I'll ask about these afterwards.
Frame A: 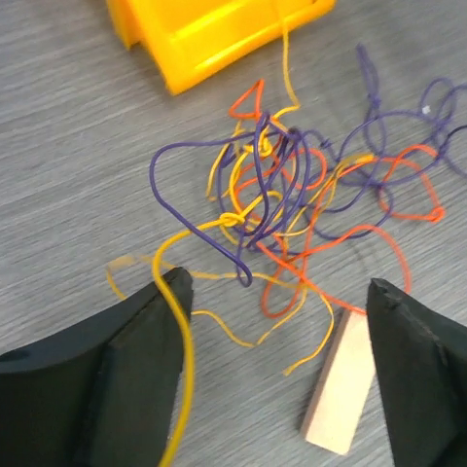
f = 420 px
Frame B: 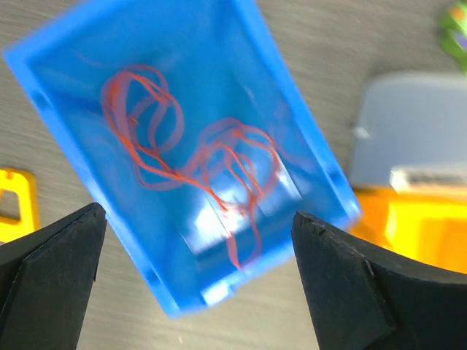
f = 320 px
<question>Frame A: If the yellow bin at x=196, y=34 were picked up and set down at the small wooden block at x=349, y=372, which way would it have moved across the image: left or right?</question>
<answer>right</answer>
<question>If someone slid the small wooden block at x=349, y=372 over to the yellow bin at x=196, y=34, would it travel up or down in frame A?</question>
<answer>up</answer>
